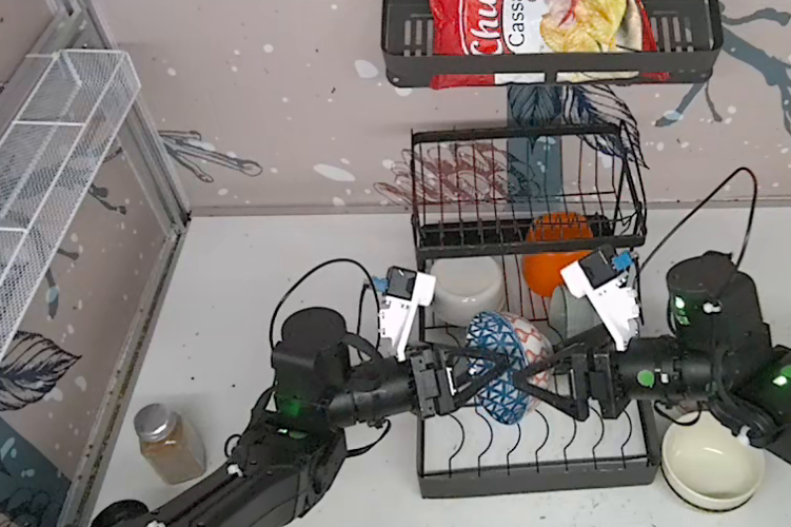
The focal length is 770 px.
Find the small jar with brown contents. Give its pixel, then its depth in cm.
(157, 428), 86.0 cm
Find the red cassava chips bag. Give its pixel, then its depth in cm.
(540, 7), 88.7 cm
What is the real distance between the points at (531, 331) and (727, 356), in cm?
19.9
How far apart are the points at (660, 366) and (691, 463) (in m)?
0.295
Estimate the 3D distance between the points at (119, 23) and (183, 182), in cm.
28.6
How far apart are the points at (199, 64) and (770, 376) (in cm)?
87.9
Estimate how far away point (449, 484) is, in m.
0.909
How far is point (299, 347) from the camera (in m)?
0.660
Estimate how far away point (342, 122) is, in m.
1.156
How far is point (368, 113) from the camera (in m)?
1.150
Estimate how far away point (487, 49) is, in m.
0.895
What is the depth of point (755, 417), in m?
0.586
